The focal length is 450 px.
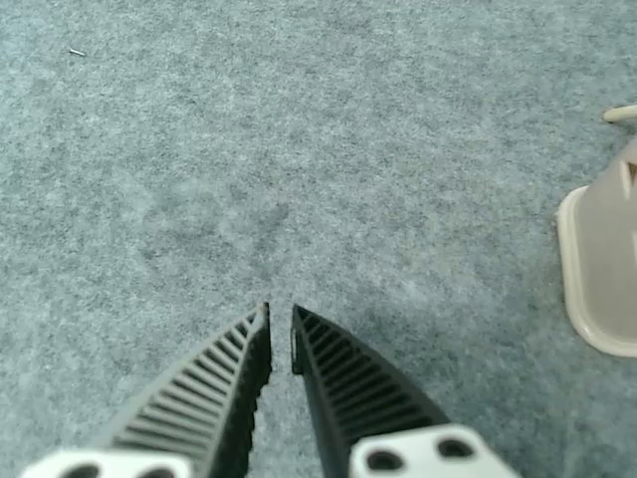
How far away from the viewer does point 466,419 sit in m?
0.146

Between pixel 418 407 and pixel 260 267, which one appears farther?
pixel 260 267

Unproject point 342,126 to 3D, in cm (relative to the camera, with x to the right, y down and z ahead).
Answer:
(1.4, -4.5, 19.0)

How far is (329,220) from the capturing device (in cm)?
17.3

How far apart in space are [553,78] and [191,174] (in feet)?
0.529

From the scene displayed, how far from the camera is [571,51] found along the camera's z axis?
0.671 ft

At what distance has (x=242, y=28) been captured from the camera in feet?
0.696

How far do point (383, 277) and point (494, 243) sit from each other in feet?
0.142

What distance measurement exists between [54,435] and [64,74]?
148 mm

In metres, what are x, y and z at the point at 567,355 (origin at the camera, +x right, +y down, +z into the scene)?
(0.087, 0.041, 0.152)

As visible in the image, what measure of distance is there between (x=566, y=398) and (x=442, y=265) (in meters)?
0.057

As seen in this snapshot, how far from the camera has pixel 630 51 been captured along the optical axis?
205 mm

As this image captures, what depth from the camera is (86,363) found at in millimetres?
154

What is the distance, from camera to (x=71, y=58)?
0.666ft

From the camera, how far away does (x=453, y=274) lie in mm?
164

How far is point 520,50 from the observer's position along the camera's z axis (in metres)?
0.205

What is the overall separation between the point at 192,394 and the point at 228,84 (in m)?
0.148

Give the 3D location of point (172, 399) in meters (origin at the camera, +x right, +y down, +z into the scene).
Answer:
(-0.026, 0.032, 0.088)

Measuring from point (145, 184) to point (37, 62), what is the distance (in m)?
0.083
